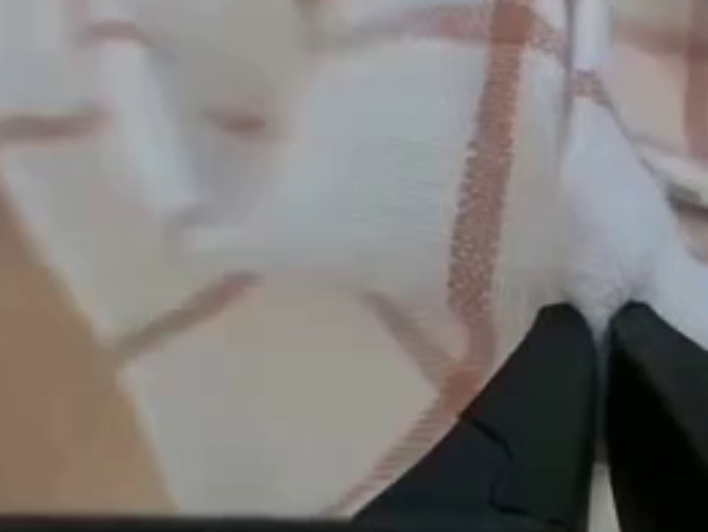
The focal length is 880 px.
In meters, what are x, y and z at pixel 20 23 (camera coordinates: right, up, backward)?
(-0.079, 0.059, -0.222)

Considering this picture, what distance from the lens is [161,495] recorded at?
21.5cm

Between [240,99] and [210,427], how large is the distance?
76 mm

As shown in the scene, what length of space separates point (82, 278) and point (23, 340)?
1.9cm

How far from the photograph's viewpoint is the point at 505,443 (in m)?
0.070

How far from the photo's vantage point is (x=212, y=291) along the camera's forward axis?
0.679ft

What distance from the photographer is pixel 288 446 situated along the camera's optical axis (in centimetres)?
20.5

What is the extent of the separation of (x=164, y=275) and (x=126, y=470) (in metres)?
0.046

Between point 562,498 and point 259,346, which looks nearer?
point 562,498

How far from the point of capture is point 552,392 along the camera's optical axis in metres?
0.079

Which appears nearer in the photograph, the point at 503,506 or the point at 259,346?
the point at 503,506

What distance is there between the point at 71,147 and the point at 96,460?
0.072 m

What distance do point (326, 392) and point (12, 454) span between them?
0.074 m

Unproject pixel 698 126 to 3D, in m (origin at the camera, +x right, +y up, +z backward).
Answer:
(0.086, 0.035, -0.207)

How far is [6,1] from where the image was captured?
222mm

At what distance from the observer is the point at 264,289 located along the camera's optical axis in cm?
20.1

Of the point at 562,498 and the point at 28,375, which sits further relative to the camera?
the point at 28,375

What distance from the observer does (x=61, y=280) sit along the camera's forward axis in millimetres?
219

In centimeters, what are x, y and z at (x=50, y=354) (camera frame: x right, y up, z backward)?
(-6.9, -2.0, -21.8)

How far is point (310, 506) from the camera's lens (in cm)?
20.2

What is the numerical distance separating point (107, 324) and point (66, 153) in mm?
41
